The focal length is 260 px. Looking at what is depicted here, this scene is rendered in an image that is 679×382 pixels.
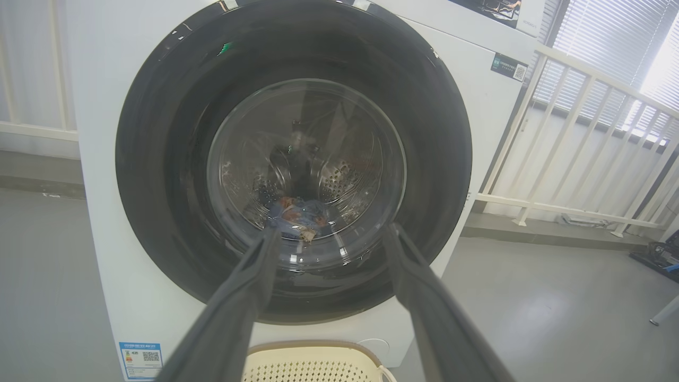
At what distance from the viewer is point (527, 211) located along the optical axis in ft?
5.146

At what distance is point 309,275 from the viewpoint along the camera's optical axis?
0.423 metres

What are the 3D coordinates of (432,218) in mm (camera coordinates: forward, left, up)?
(408, -148, -53)

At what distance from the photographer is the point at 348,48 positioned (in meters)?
0.294

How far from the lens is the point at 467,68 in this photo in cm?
36.3

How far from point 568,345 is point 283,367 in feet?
2.970

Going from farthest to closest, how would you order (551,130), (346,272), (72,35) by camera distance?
(551,130) > (346,272) > (72,35)

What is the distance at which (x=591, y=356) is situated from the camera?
0.751 m

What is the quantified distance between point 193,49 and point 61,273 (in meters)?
0.802

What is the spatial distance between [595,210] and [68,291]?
268.3 cm

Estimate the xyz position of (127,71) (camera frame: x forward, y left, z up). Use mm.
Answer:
(282, 239, 129)

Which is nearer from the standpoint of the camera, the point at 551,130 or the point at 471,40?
the point at 471,40

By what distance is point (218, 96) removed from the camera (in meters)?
0.304

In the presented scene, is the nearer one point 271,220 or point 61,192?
point 271,220

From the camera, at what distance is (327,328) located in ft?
1.621

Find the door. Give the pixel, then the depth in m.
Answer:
(159, 159), 0.305 m

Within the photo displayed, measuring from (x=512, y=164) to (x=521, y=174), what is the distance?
97mm

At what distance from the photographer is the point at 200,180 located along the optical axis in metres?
0.352
